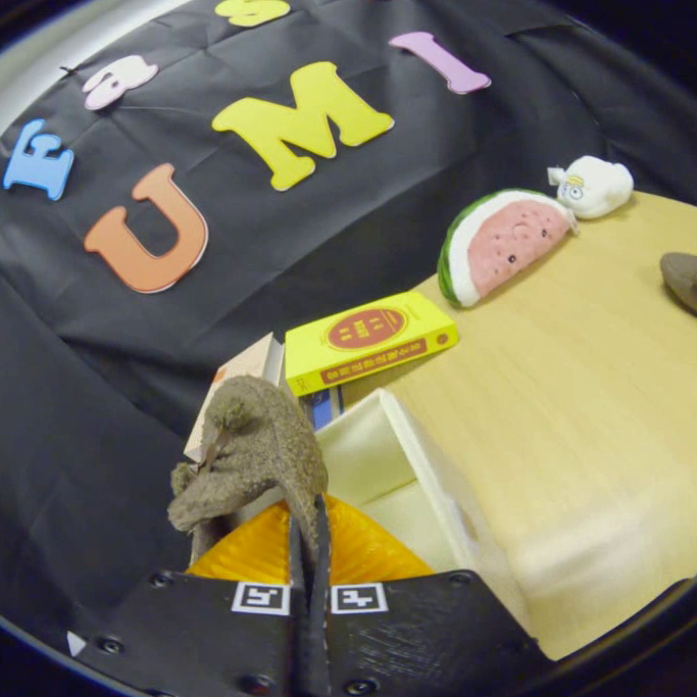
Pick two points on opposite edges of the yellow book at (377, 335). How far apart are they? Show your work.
True span ≈ 26.9 cm
Edges: (285, 366), (444, 314)
Span in the image = √((444 − 285)² + (366 − 314)²) = 167 px
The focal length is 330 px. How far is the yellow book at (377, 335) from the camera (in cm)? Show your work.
Depth = focal length × true span / span in the image = 330 × 26.9 / 167 = 53.2 cm
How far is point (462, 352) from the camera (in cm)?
45.8
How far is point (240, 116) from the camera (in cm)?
57.4
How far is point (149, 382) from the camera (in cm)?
92.4
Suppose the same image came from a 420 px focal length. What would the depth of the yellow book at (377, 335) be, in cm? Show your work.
Depth = focal length × true span / span in the image = 420 × 26.9 / 167 = 67.7 cm
